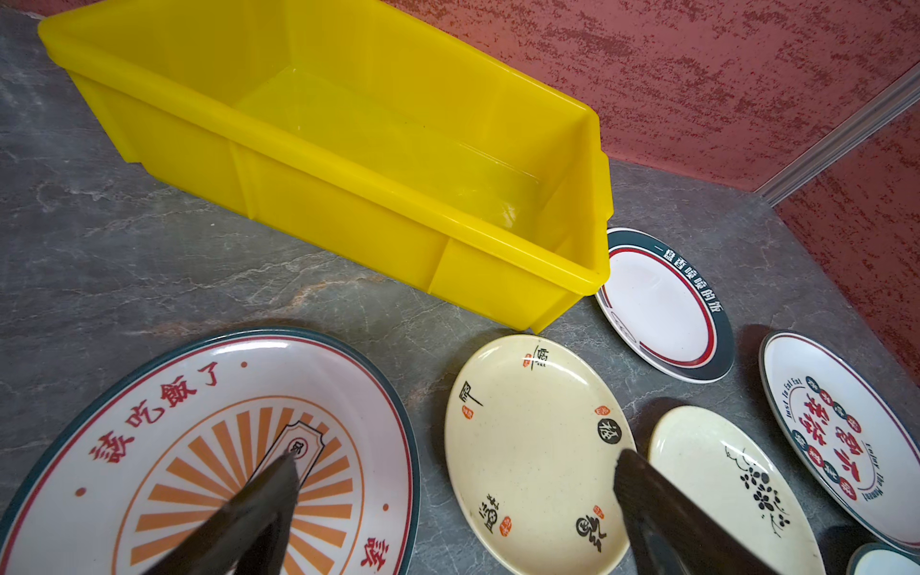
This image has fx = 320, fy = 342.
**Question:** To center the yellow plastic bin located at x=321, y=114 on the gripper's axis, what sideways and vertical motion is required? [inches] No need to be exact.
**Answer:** Shift 6 in to the left and 3 in up.

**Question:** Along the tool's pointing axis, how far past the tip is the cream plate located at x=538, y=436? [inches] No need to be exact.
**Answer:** Around 4 in forward.

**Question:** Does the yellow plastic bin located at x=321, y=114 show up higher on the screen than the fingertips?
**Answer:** Yes.

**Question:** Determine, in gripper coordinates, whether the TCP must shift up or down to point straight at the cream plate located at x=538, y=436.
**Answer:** To aim directly at the cream plate located at x=538, y=436, the end effector must shift, in its own frame, down.

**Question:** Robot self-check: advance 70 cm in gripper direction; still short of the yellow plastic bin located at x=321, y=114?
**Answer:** no

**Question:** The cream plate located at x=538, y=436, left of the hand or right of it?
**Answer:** Should be right.

